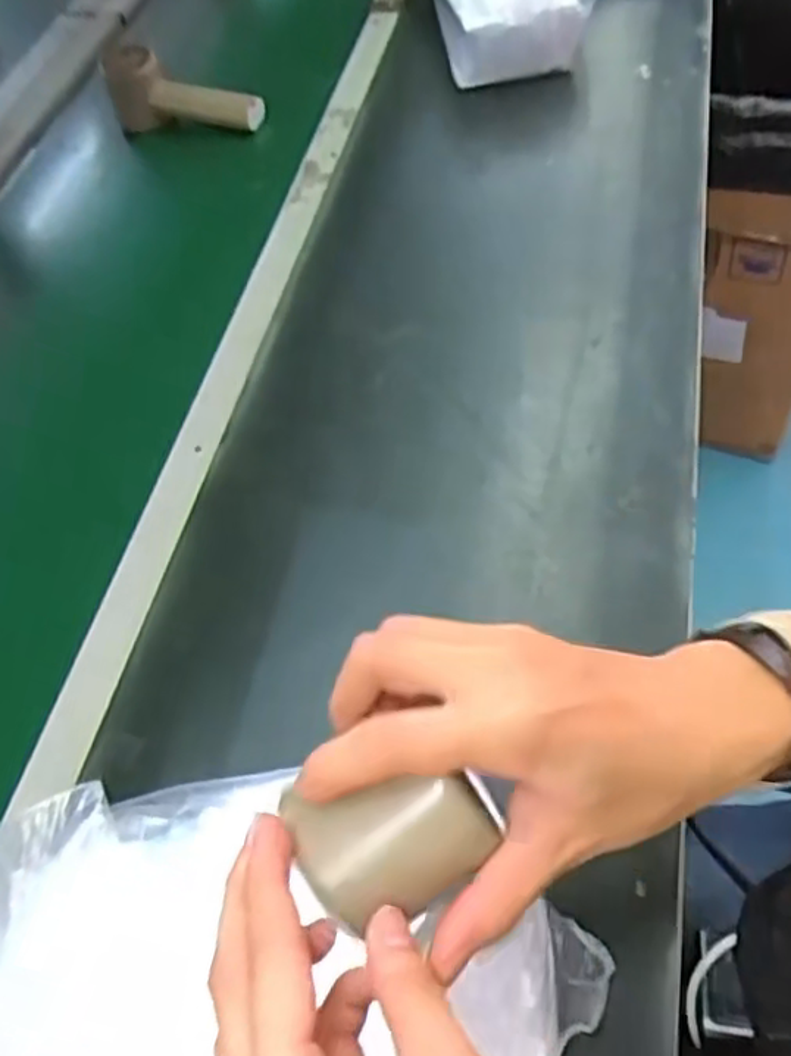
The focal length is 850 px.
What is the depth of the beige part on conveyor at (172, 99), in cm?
75.7
